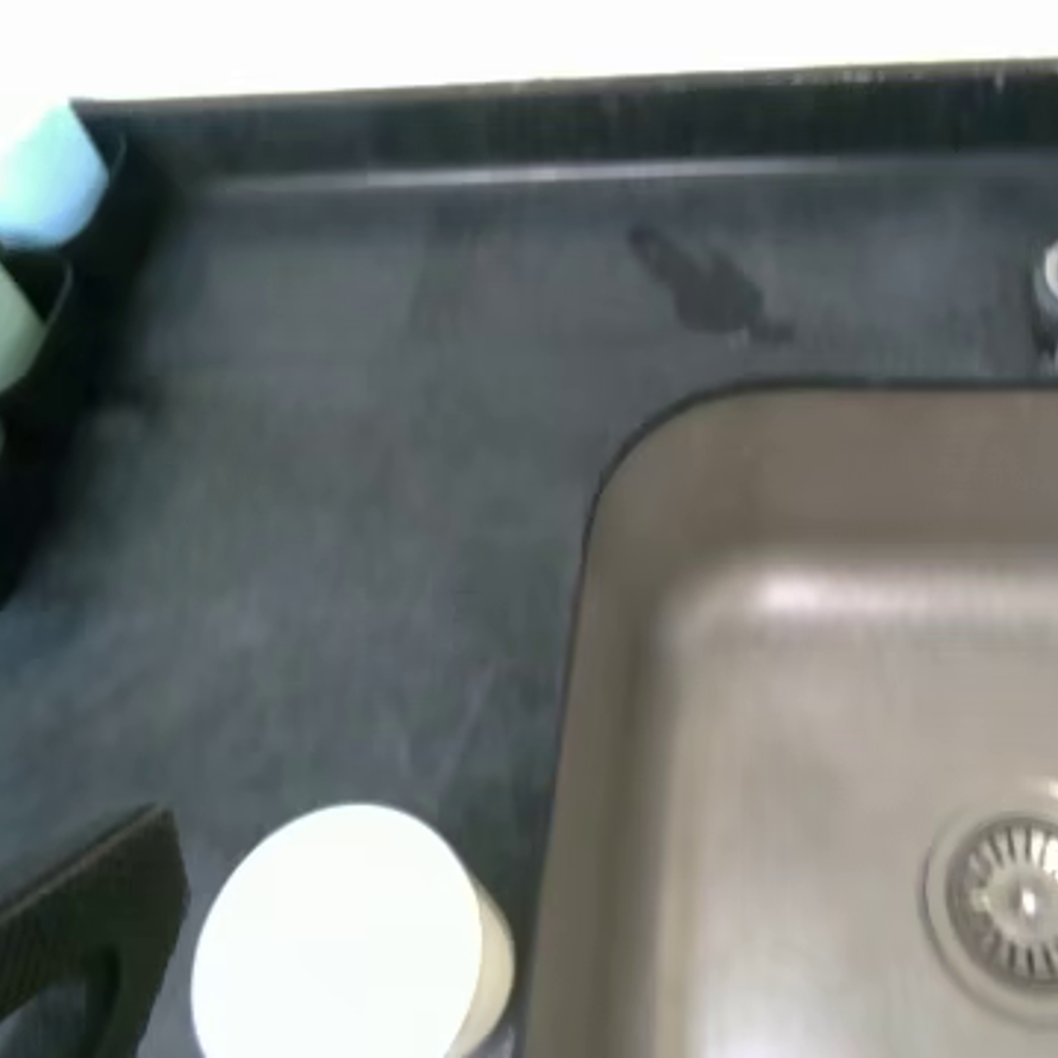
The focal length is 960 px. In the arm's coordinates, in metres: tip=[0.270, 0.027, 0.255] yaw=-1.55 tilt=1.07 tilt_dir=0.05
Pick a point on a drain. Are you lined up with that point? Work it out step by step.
Drain: at (1024, 862)
Spot straight below the gripper: (756, 988)
Error right in the image ≈ 0.131 m
Error up in the image ≈ 0.060 m
Image right, in the arm's axes = (cos(yaw), sin(yaw)) = (cos(-1.55), sin(-1.55)) = (0.021, -1.000)
Image up, in the arm's axes = (-sin(yaw), cos(yaw)) = (1.000, 0.021)
Move = error right × image right + error up × image up = 0.131 × (0.021, -1.000) + 0.060 × (1.000, 0.021) = (0.063, -0.130) m
New position = tip + move = (0.270, 0.027) + (0.063, -0.130) = (0.333, -0.103) m
Length of the move = √(0.063² + (-0.130)²) = 0.144 m
Lined up (within 0.02 m)? 0.144 ≥ 0.02, so no
